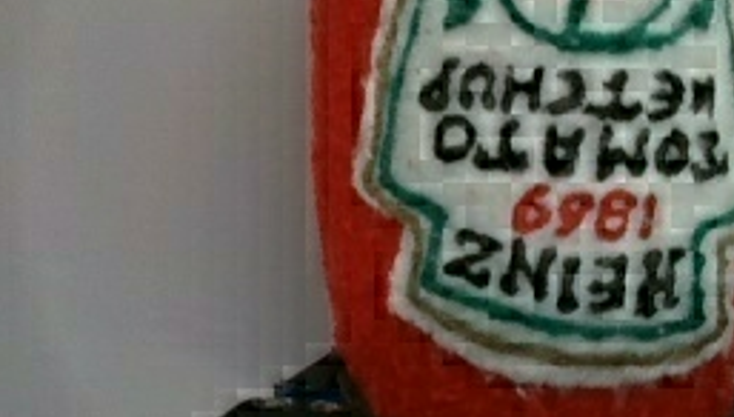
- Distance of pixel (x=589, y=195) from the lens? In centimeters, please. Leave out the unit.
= 11.5
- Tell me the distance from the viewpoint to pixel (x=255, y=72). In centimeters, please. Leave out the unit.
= 17.3
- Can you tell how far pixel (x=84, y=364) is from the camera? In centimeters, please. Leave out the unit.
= 17.3
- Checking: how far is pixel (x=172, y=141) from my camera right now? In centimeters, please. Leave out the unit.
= 17.2
